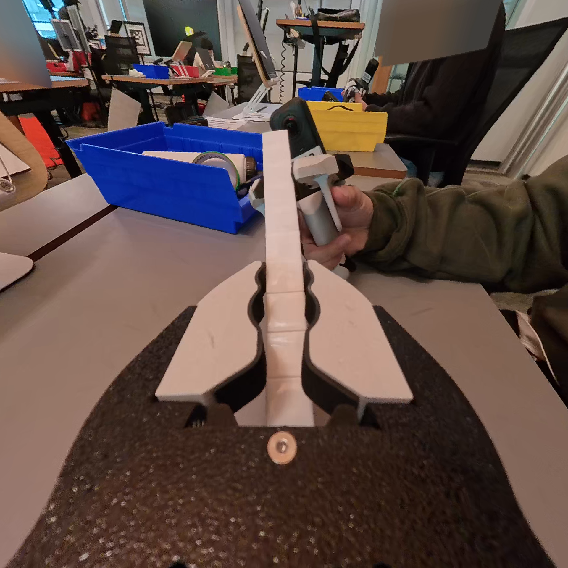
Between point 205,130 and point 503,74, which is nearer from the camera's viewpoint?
point 205,130

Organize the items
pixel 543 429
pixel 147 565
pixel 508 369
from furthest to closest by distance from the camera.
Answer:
1. pixel 508 369
2. pixel 543 429
3. pixel 147 565

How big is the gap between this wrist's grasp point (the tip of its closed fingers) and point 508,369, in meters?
0.24

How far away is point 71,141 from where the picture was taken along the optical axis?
0.37 m

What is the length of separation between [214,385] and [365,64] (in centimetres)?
596.2

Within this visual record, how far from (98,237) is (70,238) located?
3.8 cm

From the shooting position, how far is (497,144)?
10.236ft

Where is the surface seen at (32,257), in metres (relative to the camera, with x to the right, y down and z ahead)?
(-0.334, -0.035, 0.317)

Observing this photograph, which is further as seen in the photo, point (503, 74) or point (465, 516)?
point (503, 74)

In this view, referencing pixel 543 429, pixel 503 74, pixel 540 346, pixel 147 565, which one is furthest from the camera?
pixel 503 74

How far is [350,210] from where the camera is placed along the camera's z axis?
251mm

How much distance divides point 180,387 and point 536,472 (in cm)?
25.0

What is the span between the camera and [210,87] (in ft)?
11.01

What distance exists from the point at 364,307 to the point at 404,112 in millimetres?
1027

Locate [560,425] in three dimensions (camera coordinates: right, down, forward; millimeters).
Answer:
(220, 113, 189)

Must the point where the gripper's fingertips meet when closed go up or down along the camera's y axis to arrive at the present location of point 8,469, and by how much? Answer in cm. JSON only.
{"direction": "down", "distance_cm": 13.1}

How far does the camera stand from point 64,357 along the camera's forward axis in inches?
8.43

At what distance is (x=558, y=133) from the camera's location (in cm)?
261.2

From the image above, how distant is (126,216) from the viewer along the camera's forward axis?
0.41 meters

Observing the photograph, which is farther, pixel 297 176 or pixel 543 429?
pixel 543 429

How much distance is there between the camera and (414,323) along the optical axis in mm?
261

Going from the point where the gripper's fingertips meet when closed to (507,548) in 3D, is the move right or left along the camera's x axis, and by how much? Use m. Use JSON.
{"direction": "right", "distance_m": 0.036}

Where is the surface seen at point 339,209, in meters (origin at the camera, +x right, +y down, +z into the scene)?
(0.058, -0.078, 0.248)

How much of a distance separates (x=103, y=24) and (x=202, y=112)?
11.626 ft

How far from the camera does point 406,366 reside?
2.76 inches

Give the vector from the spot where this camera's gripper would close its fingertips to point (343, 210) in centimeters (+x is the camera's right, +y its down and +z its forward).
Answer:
(6.3, -6.6, 10.6)

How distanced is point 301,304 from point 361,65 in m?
5.95
